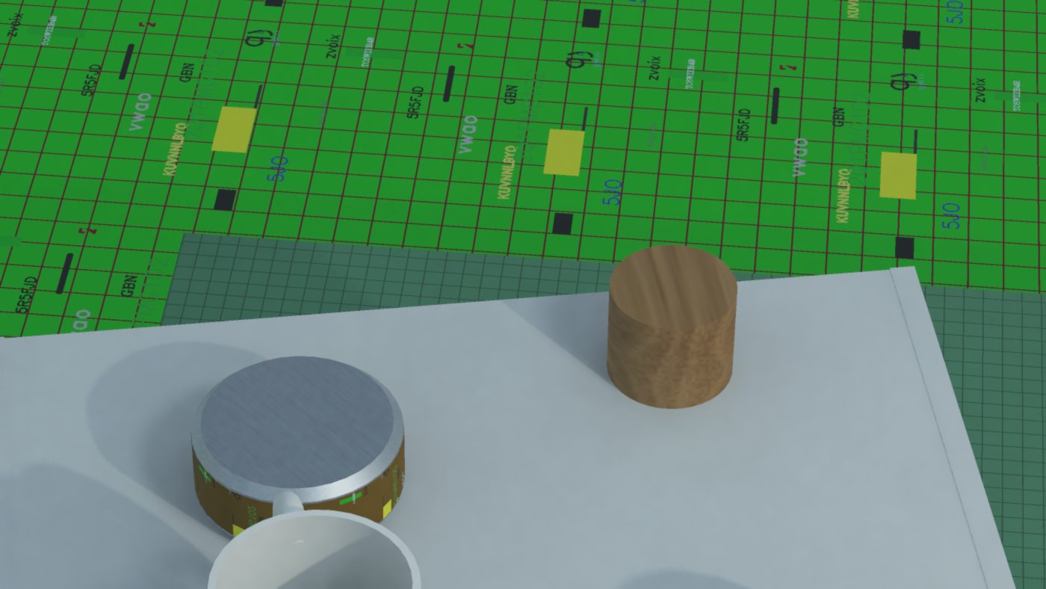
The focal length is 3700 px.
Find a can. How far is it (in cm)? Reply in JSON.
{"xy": [297, 442], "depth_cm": 146.5}
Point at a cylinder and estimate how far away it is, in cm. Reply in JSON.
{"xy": [671, 326], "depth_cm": 150.5}
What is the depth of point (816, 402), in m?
1.536
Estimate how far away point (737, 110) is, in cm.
322.3
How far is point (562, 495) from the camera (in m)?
1.494
